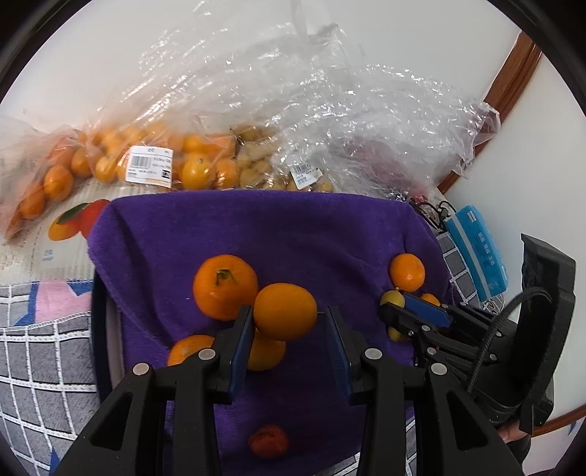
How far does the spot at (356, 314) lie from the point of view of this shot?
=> Approximately 0.185 m.
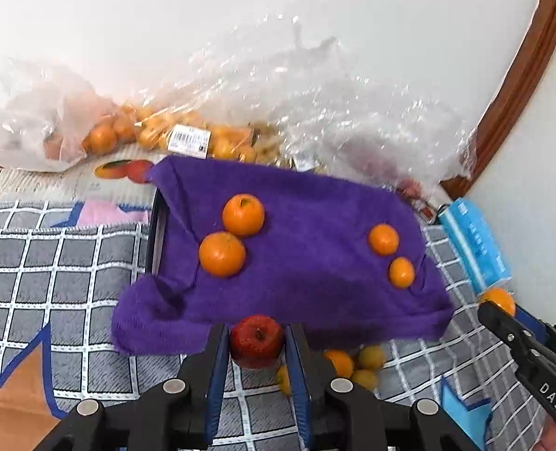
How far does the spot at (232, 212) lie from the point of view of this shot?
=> Approximately 0.278 m.
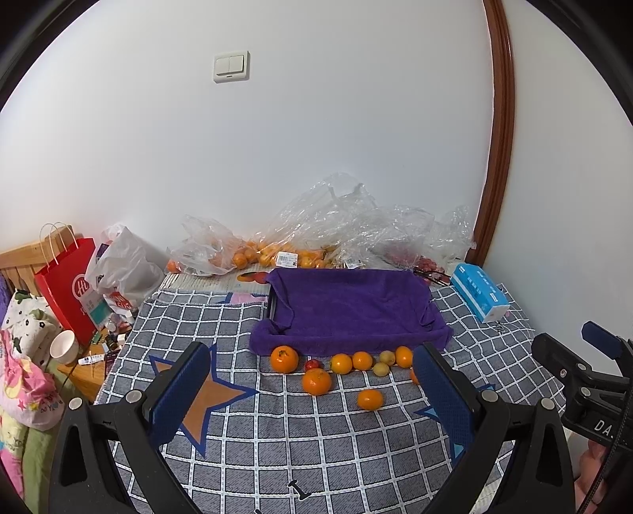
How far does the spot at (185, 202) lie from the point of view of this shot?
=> Approximately 0.584 m.
